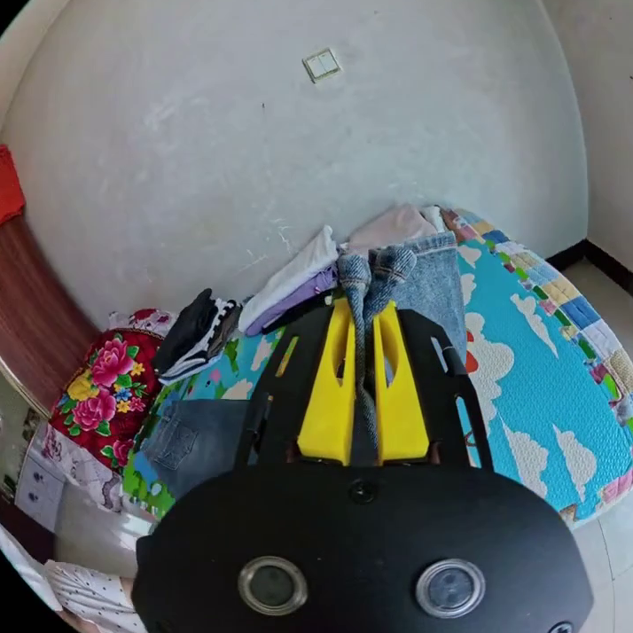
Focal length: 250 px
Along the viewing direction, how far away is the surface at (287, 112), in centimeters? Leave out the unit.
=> 79.2
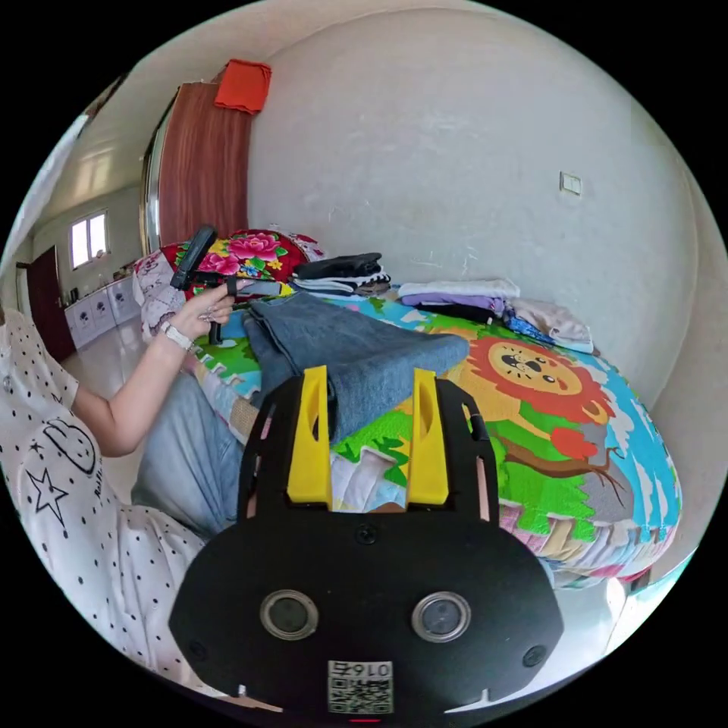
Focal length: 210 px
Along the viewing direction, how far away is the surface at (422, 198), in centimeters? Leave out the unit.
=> 86.5
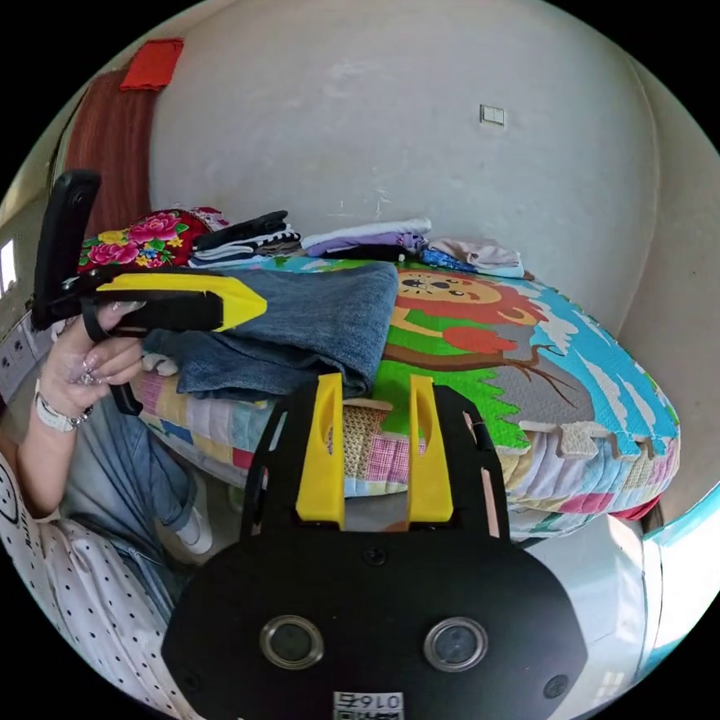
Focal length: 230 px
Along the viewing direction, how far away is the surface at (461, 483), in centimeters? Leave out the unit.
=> 6.1
